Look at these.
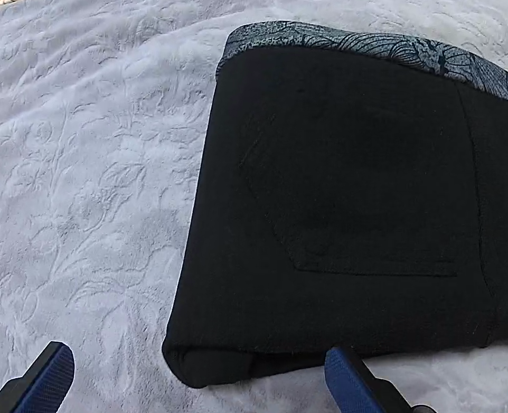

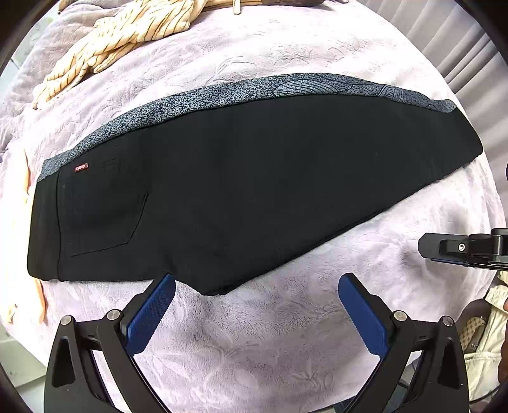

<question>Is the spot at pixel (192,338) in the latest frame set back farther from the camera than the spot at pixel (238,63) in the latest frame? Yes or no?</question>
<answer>No</answer>
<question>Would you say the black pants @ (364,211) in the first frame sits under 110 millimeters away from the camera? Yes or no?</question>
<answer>No</answer>
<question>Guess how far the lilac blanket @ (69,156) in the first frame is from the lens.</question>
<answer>I'd say 198 millimeters.</answer>
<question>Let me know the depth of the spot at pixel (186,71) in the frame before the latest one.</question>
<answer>Around 208 millimeters.</answer>
